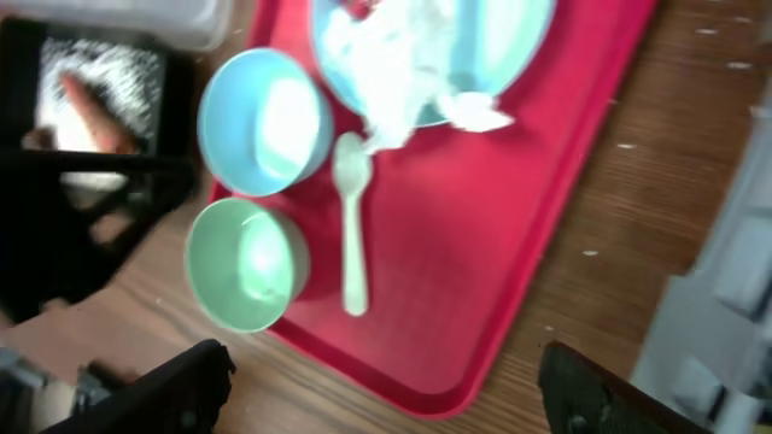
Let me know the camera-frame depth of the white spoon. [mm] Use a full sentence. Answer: In camera coordinates, the white spoon has a depth of 339 mm.
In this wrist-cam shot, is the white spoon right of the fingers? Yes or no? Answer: No.
